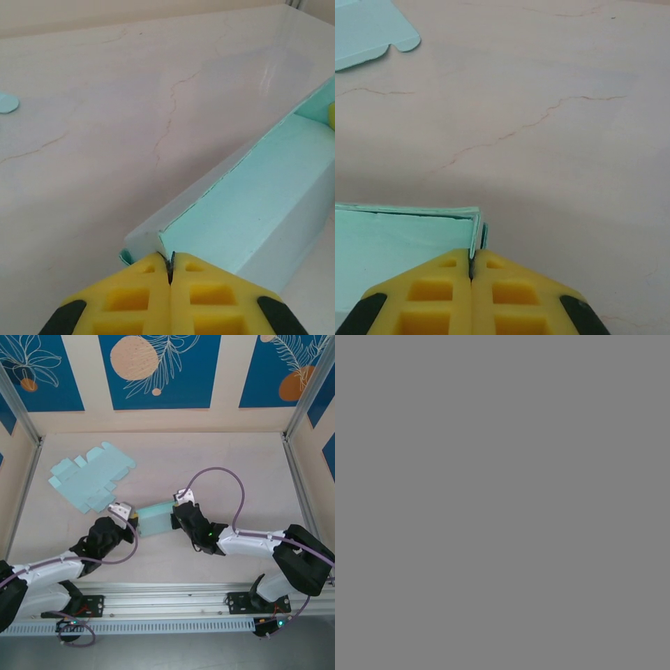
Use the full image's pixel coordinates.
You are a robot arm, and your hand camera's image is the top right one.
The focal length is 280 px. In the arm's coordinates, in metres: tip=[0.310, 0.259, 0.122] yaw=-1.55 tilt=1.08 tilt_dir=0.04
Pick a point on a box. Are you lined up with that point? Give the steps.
Box: at (351, 244)
Going straight down, the gripper lands at: (477, 311)
Error right in the picture ≈ -0.083 m
Error up in the picture ≈ 0.035 m
Picture right, in the arm's axes = (cos(yaw), sin(yaw)) = (cos(-1.55), sin(-1.55)) = (0.021, -1.000)
Picture up, in the arm's axes = (-sin(yaw), cos(yaw)) = (1.000, 0.021)
Move = error right × picture right + error up × picture up = -0.083 × (0.021, -1.000) + 0.035 × (1.000, 0.021) = (0.033, 0.084) m
Target = tip + move = (0.310, 0.259) + (0.033, 0.084) = (0.343, 0.343) m
Distance to move = √(0.033² + 0.084²) = 0.090 m
Lined up (within 0.02 m)? 0.090 ≥ 0.02, so no
